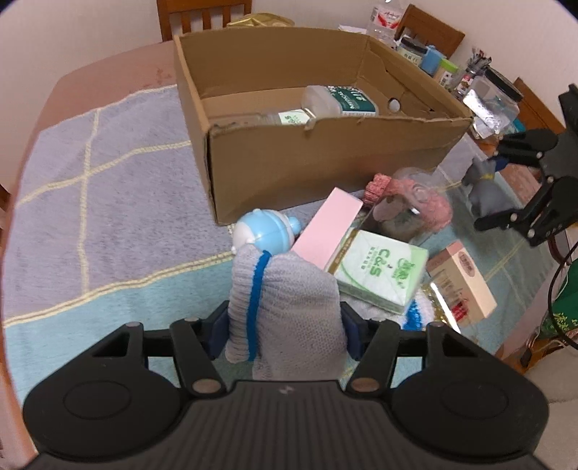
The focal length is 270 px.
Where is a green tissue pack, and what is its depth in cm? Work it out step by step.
Pixel: (380, 270)
Opposite edges: (364, 300), (389, 238)
Span in pixels = √((389 − 364)² + (300 − 238)²) = 67 px
True span ≈ 4.3 cm
Depth = focal length × true span ÷ span in pixels = 270 × 4.3 ÷ 67 = 17.3 cm
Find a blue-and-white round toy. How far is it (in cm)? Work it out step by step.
Pixel: (267, 229)
Opposite edges: (233, 230), (298, 233)
Span in pixels = √((298 − 233)² + (233 − 230)²) = 65 px
True span ≈ 4.9 cm
Depth = focal length × true span ÷ span in pixels = 270 × 4.9 ÷ 65 = 20.4 cm
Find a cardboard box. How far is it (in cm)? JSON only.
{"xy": [464, 289], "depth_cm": 20.2}
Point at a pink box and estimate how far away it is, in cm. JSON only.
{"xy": [316, 245], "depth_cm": 19.6}
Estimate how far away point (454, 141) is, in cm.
25.4
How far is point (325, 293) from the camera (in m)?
0.135
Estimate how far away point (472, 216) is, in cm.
29.8
